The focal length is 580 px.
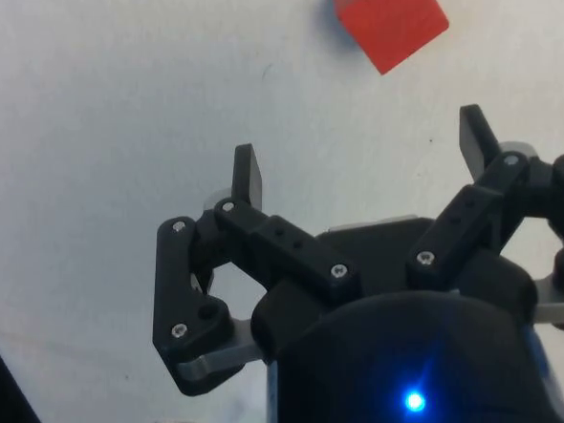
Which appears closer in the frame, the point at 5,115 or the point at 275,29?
the point at 275,29

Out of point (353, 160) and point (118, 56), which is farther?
point (353, 160)

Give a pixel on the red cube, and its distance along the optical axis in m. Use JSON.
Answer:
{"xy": [391, 17], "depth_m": 0.338}

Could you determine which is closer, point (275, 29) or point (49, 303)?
point (275, 29)

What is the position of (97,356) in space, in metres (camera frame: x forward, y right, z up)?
(0.611, -0.192, -0.152)

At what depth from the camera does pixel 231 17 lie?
391 mm

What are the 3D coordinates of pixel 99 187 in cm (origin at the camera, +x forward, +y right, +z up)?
(47.8, -14.8, 1.9)

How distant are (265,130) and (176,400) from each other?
0.368 meters

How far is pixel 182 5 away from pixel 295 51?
0.081m

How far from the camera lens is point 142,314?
1.879ft

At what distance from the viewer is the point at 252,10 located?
0.388 meters

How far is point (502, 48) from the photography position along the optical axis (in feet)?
1.328

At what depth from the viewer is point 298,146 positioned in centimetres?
45.3

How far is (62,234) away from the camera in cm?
50.8

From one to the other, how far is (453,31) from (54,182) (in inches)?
12.80

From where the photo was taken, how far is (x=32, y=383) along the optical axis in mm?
638

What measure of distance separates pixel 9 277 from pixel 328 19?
1.214 ft

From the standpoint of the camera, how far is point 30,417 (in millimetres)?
670
